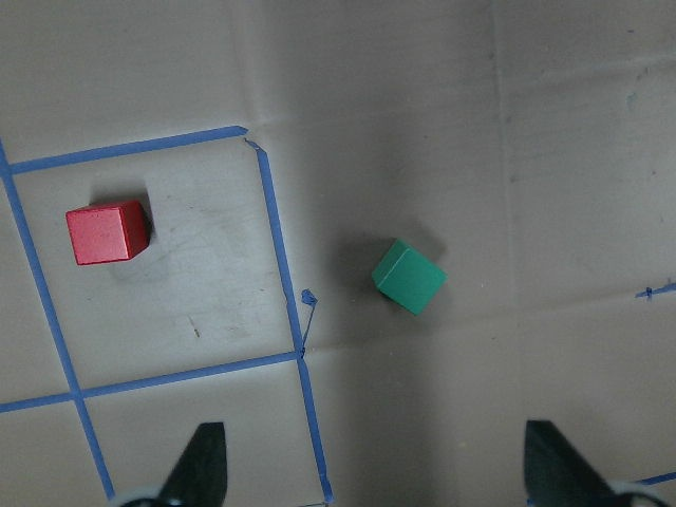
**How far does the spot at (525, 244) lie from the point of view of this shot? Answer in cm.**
51.2

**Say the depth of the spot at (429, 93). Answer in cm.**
46.9

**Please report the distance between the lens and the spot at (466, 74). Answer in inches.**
18.4

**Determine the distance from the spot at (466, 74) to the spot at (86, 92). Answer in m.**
0.353

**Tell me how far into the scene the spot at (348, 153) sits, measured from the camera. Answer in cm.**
47.7

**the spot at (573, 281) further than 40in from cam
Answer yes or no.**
No

